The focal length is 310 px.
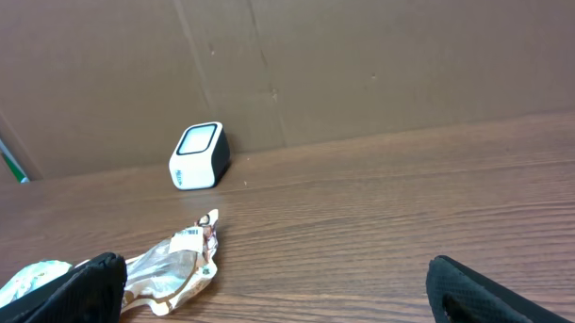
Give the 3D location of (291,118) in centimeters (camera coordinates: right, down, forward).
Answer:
(0.8, -9.0, 63.6)

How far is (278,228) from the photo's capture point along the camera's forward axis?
0.420 m

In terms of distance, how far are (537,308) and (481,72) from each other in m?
0.575

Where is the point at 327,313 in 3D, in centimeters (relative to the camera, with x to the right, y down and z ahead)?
(3.8, 14.3, 28.9)

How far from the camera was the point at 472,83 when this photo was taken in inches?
21.22

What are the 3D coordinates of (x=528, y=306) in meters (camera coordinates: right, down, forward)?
(0.049, 0.030, 0.063)

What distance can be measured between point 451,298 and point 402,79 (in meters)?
0.536

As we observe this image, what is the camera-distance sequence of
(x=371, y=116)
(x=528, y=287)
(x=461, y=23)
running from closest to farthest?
(x=528, y=287) < (x=461, y=23) < (x=371, y=116)

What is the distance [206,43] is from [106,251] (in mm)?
410

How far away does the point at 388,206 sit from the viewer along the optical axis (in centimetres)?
41.0

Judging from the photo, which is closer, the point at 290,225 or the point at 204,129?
the point at 290,225

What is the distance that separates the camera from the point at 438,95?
1.834 ft

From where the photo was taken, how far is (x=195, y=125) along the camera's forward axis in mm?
632

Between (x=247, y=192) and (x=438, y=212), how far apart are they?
296 mm

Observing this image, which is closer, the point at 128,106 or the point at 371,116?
the point at 371,116

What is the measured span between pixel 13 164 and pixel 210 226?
944mm

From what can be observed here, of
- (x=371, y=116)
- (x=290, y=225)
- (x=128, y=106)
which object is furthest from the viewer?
(x=128, y=106)

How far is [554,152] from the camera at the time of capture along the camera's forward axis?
43.6 cm

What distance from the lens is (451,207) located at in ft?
1.249

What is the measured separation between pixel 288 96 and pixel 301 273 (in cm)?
37.5

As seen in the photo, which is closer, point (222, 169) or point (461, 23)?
point (461, 23)

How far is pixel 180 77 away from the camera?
640 mm

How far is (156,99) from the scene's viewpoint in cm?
67.8
